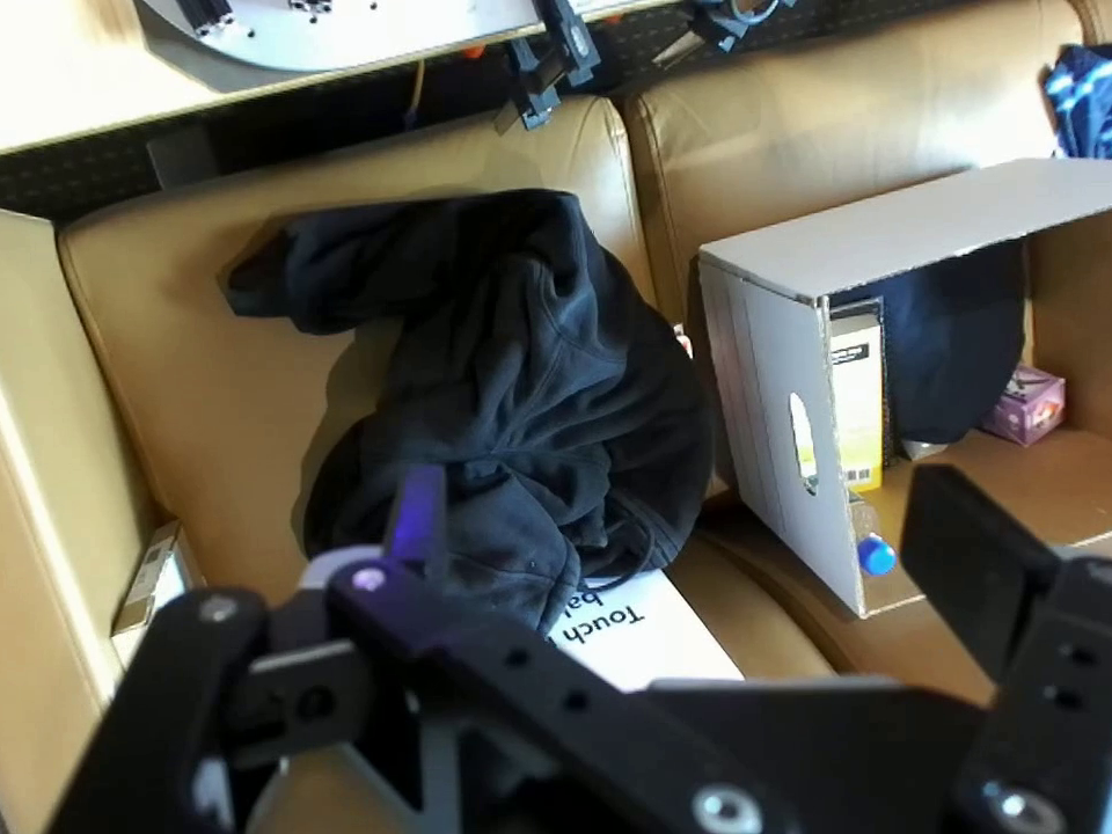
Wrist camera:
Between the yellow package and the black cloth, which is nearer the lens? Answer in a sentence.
Comparing the black cloth and the yellow package, the smaller distance from the camera belongs to the black cloth.
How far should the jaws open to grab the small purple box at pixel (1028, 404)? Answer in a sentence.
Side to side, the width of the small purple box at pixel (1028, 404) is about 0.071 meters.
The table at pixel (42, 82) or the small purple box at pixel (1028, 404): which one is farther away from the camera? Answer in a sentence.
Of the table and the small purple box at pixel (1028, 404), the more remote from the camera is the small purple box.
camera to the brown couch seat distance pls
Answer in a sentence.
The brown couch seat has a depth from the camera of 0.869 meters.
